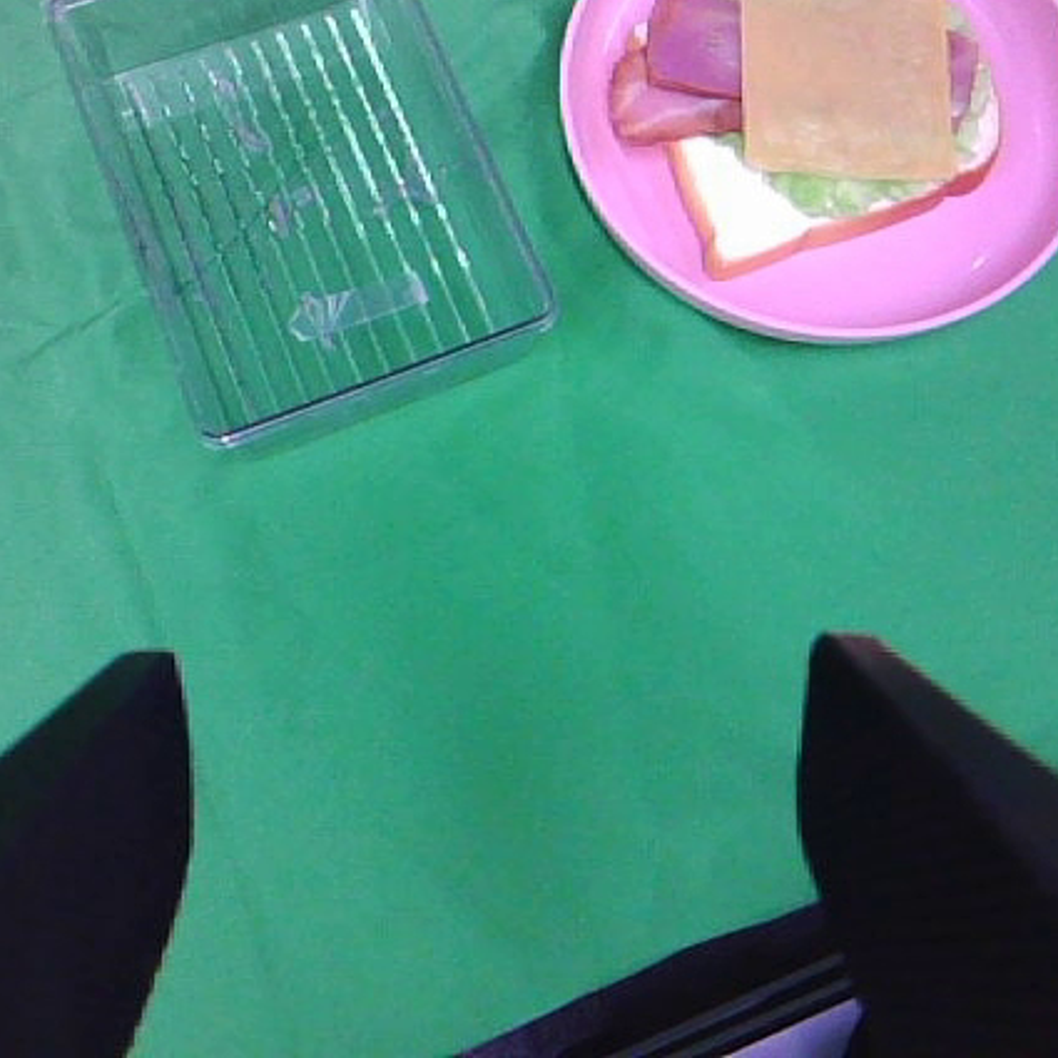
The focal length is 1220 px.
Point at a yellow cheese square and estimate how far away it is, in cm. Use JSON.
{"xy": [845, 48], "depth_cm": 48.2}
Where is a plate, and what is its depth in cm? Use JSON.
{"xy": [937, 267], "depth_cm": 48.8}
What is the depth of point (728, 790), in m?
0.435
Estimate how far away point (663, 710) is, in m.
0.442
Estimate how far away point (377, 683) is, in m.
0.441
